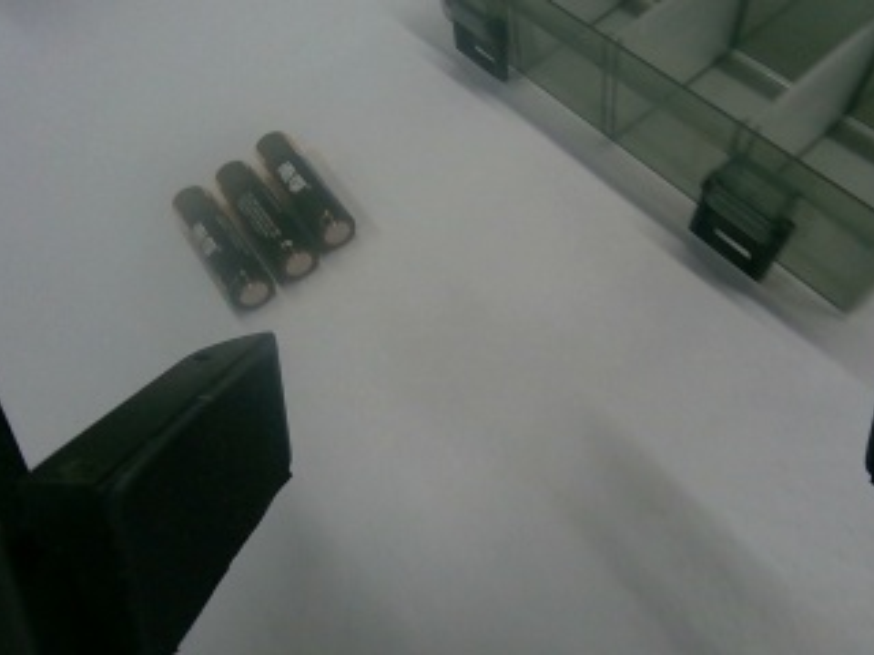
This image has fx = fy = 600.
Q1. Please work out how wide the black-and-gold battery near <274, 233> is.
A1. 1.4 cm

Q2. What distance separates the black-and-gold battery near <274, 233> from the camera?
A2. 18.7 cm

